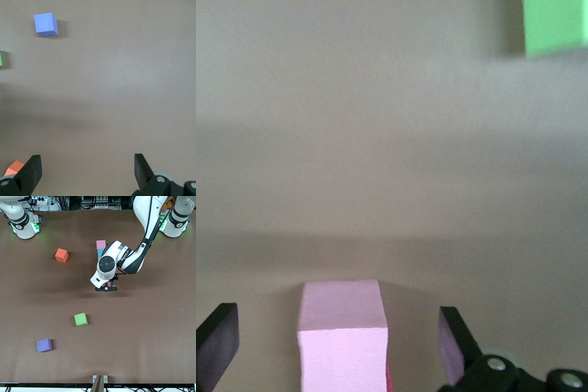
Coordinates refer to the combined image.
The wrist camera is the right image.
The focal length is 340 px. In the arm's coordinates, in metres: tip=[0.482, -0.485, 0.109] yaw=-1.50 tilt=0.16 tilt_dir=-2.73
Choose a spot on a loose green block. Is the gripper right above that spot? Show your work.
Loose green block: at (577, 15)
Where the gripper would land: (339, 239)
Gap right in the image: about 0.139 m
Gap up in the image: about 0.151 m
Image right, in the arm's axes = (cos(yaw), sin(yaw)) = (cos(-1.50), sin(-1.50)) = (0.071, -0.997)
Image up, in the arm's axes = (-sin(yaw), cos(yaw)) = (0.997, 0.071)
Move = gap right * image right + gap up * image up = 0.139 * (0.071, -0.997) + 0.151 * (0.997, 0.071) = (0.160, -0.128) m
Target = tip + move = (0.482, -0.485) + (0.160, -0.128) = (0.642, -0.613) m
Length of the move = sqrt(0.160^2 + (-0.128)^2) = 0.205 m
Lined up (within 0.02 m)? 0.205 >= 0.02, so no
